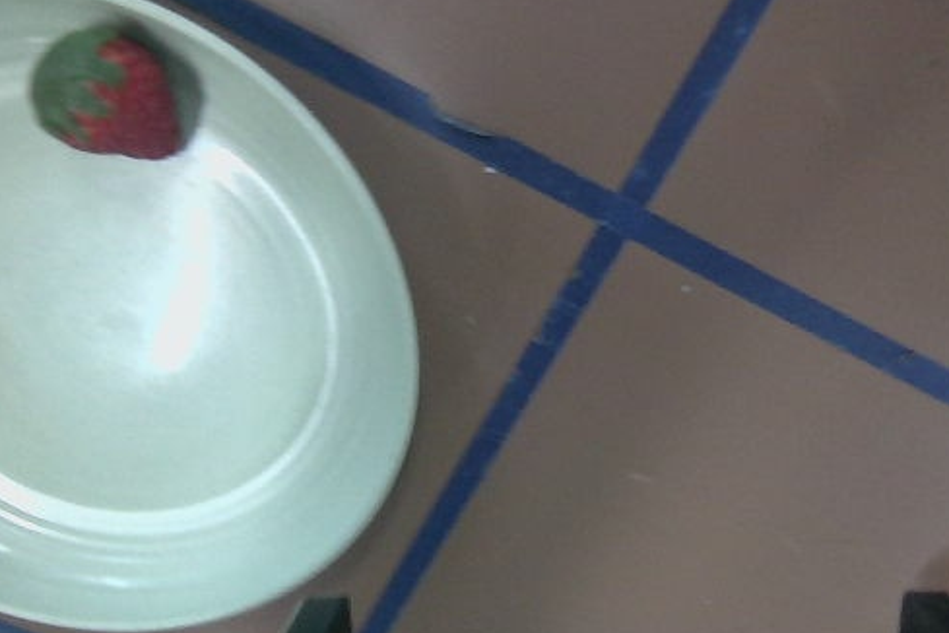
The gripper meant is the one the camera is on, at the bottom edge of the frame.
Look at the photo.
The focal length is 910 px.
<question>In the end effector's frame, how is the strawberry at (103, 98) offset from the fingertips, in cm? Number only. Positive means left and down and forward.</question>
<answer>[12.1, -9.5, 7.5]</answer>
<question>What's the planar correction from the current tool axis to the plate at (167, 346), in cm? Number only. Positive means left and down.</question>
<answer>[12.9, -2.8]</answer>
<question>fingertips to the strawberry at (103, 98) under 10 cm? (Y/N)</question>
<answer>N</answer>
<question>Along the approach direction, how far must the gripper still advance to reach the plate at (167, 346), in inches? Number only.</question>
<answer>4.5</answer>
